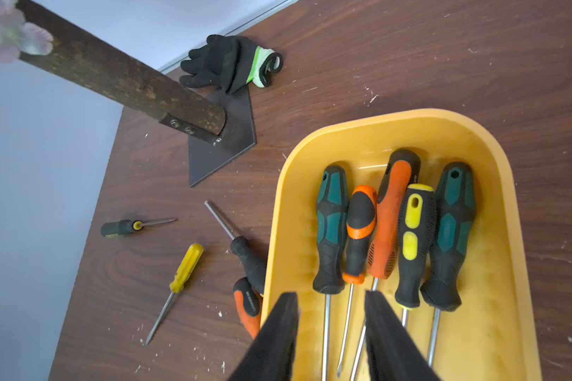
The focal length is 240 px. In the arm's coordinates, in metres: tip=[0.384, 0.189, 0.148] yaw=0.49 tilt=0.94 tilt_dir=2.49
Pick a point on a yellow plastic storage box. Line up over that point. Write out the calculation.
Yellow plastic storage box: pixel (505, 169)
Where the gripper would land: (395, 287)
Offset right in the image: about 0.081 m
Offset up in the image: about 0.063 m
Image right, in the arm's axes = (cos(yaw), sin(yaw)) = (cos(0.49), sin(0.49)) = (0.882, 0.471)
Image up, in the arm's axes = (-sin(yaw), cos(yaw)) = (-0.471, 0.882)
Move = offset right * image right + offset up * image up = 0.081 * (0.882, 0.471) + 0.063 * (-0.471, 0.882) = (0.042, 0.094) m
Goal = tip + move = (0.384, 0.189) + (0.042, 0.094) = (0.426, 0.283) m
Distance to move = sqrt(0.042^2 + 0.094^2) = 0.103 m
Lined up already (within 0.02 m)? 0.103 >= 0.02, so no
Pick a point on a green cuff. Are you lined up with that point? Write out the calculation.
Green cuff: pixel (256, 65)
Where the gripper would land: (395, 287)
Offset right in the image: about -0.170 m
Offset up in the image: about 0.278 m
Image right, in the arm's axes = (cos(yaw), sin(yaw)) = (cos(0.49), sin(0.49)) = (0.882, 0.471)
Image up, in the arm's axes = (-sin(yaw), cos(yaw)) = (-0.471, 0.882)
Move = offset right * image right + offset up * image up = -0.170 * (0.882, 0.471) + 0.278 * (-0.471, 0.882) = (-0.281, 0.165) m
Goal = tip + move = (0.384, 0.189) + (-0.281, 0.165) = (0.103, 0.354) m
Distance to move = sqrt((-0.281)^2 + 0.165^2) = 0.326 m
Lined up (within 0.02 m)? 0.326 >= 0.02, so no
